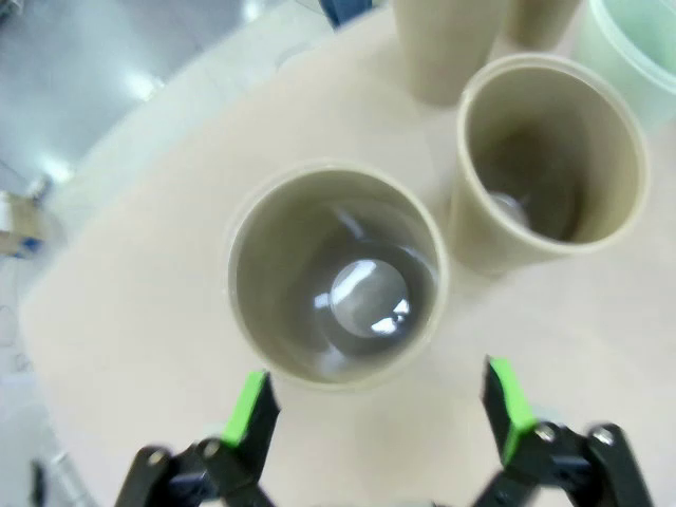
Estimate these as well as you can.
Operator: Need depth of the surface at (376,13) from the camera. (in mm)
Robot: Approx. 337 millimeters.
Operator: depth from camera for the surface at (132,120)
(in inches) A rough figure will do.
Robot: Approx. 60 inches.
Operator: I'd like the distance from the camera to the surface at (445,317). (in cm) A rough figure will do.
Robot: Approx. 29 centimeters.
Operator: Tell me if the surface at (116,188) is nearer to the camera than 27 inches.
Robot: No.
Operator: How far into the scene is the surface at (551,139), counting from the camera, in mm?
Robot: Approx. 183 millimeters.
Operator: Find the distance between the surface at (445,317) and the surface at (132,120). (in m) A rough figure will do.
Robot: Approx. 1.76 meters.
